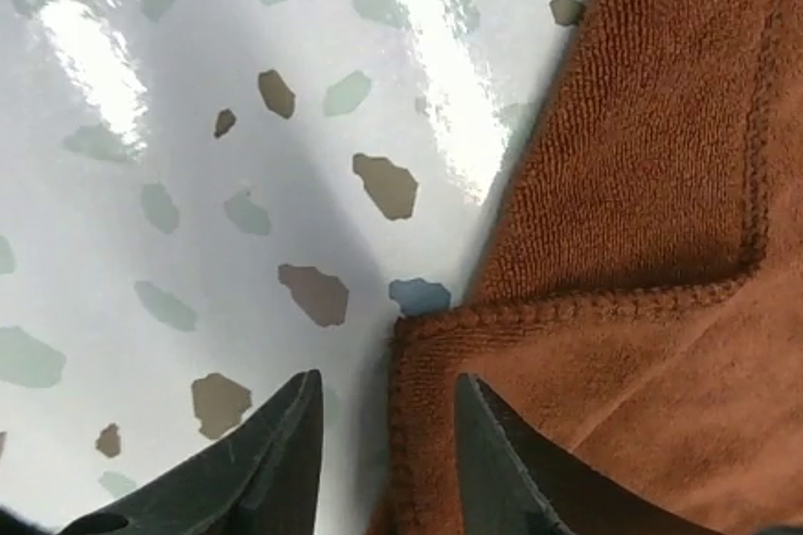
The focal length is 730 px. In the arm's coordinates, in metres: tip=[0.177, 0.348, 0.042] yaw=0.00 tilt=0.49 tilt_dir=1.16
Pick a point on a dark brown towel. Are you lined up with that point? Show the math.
Dark brown towel: at (719, 300)
Going straight down, the gripper lands at: (360, 322)
Gap right in the picture ≈ 0.083 m
Gap up in the picture ≈ 0.007 m
Picture right, in the arm's axes = (cos(yaw), sin(yaw)) = (cos(0.00), sin(0.00)) = (1.000, 0.000)
Picture up, in the arm's axes = (-sin(yaw), cos(yaw)) = (0.000, 1.000)
Move = gap right × picture right + gap up × picture up = 0.083 × (1.000, 0.000) + 0.007 × (0.000, 1.000) = (0.083, 0.007) m
Goal = tip + move = (0.177, 0.348) + (0.083, 0.007) = (0.260, 0.355) m
Length of the move = √(0.083² + 0.007²) = 0.083 m
Lined up (within 0.02 m)? 0.083 ≥ 0.02, so no
